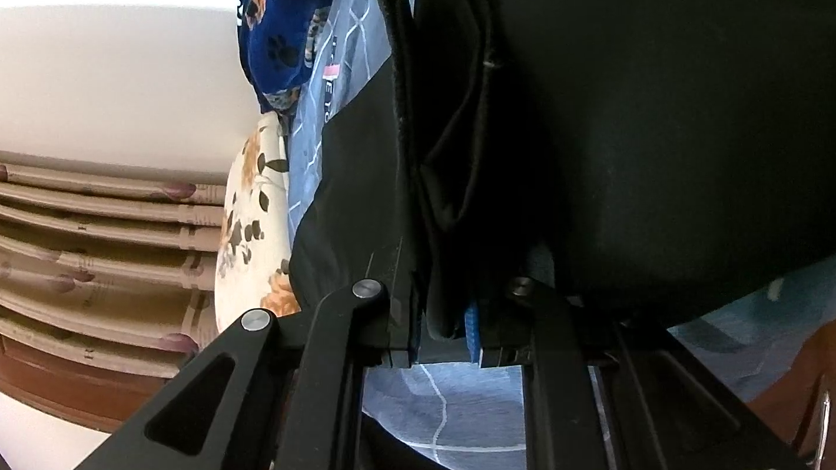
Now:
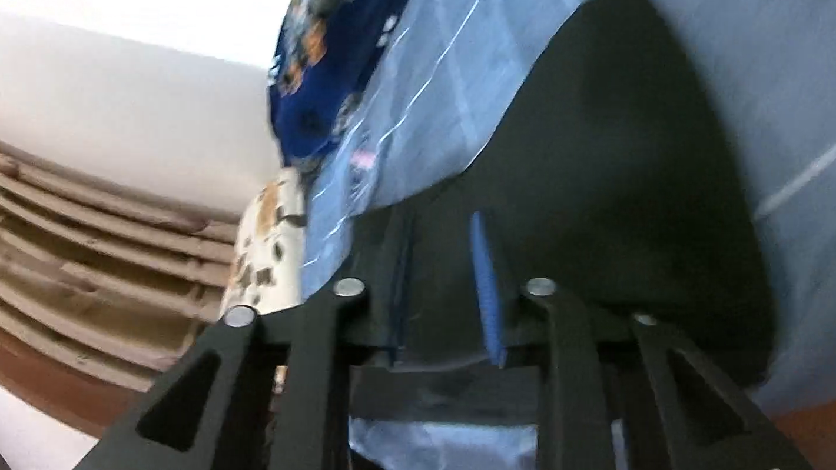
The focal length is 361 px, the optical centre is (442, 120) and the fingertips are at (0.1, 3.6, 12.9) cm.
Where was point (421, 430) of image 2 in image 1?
[415, 374]
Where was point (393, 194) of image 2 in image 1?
[363, 89]
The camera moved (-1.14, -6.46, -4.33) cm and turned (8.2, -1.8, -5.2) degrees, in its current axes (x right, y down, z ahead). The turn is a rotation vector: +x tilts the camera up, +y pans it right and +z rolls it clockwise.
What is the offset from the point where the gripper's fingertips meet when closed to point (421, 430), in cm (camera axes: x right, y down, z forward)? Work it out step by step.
Same point in image 1: (415, 374)
Lens distortion: too large to triangulate
Depth ≈ 21.9 cm
Right of the camera ≈ -1.8 cm
Down from the camera ≈ 26.1 cm
Offset = (right, down, depth) - fingertips = (-1.8, 26.1, 21.9) - (0.1, 3.6, 12.9) = (-1.9, 22.5, 9.0) cm
Between the fingers? no
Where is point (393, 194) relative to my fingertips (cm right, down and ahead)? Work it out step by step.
Same point in image 1: (363, 89)
Lens distortion: small
With the camera's turn undone = (363, 89) rotated by (-8.2, 1.8, 5.2) degrees = (376, 134)
Parallax in y = 134 - 194 = -60 px
Pixels from centre = 134 - 120 = 14 px
Depth = (focal length × move down - pixels from centre × move ahead) / parallax = (361 × (-6.46) - 14 × (-4.33)) / (-60) = (-2332.06 - (-60.62)) / (-60) = -2271.44 / (-60) = 37.9 cm
Right of the camera ≈ -5.2 cm
Down from the camera ≈ 7.9 cm
Offset = (right, down, depth) - fingertips = (-5.2, 7.9, 37.9) - (0.1, 3.6, 12.9) = (-5.3, 4.3, 25.0) cm
Between the fingers? no
